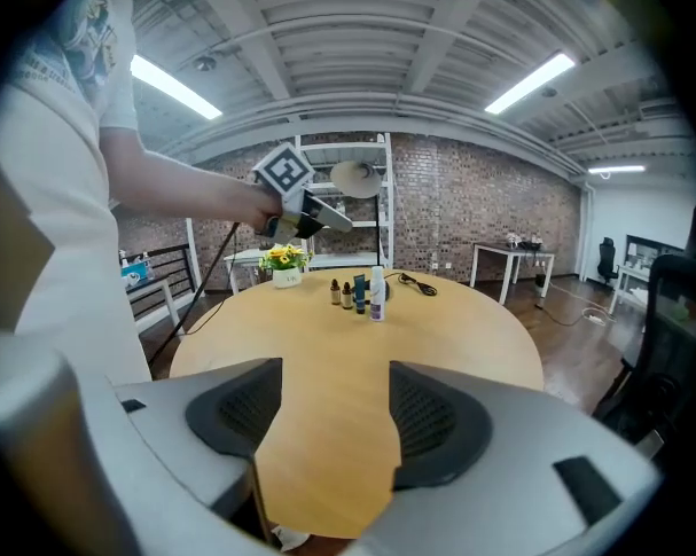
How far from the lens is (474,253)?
246.5 cm

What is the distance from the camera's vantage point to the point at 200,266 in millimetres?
2592

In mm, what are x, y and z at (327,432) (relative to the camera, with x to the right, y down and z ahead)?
(-24, 202, 180)

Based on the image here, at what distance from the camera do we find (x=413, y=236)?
2.46m

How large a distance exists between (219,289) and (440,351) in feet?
11.46

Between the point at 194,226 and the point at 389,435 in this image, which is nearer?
the point at 389,435

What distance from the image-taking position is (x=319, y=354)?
1.097 ft

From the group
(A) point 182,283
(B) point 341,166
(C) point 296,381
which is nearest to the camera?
(C) point 296,381

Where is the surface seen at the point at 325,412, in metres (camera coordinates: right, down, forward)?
(-0.031, 0.193, 0.211)

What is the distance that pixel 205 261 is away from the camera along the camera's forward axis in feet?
8.44

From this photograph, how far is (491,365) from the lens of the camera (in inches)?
10.20

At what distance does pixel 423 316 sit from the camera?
46.0cm

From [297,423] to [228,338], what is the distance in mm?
298

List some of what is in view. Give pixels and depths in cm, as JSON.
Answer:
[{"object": "flowers", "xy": [280, 259], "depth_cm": 67.2}, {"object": "teal bottle", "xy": [359, 290], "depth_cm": 48.4}]

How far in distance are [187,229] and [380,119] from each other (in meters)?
3.70

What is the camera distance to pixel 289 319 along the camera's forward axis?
47.5 centimetres

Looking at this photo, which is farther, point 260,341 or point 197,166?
point 197,166

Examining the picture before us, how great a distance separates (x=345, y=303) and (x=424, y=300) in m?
0.27
